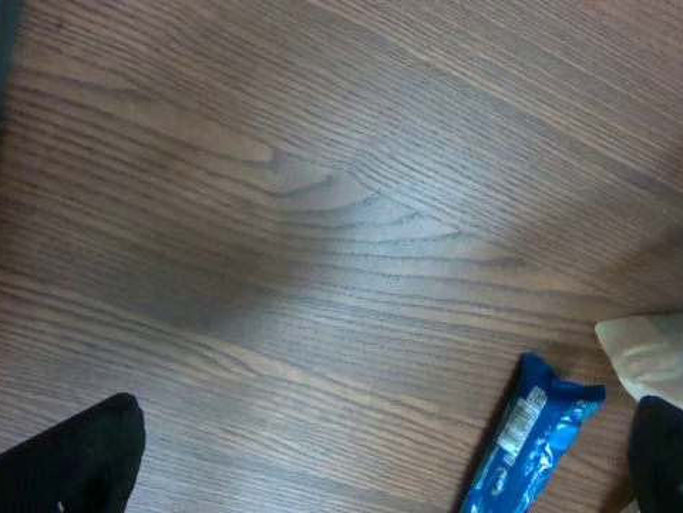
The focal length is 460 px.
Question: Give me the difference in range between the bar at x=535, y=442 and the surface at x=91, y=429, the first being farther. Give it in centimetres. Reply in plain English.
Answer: by 22.0 cm

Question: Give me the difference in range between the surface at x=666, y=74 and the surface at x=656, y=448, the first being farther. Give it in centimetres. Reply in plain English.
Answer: by 23.9 cm

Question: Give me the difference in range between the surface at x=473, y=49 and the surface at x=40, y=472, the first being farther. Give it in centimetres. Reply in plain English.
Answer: by 22.1 cm

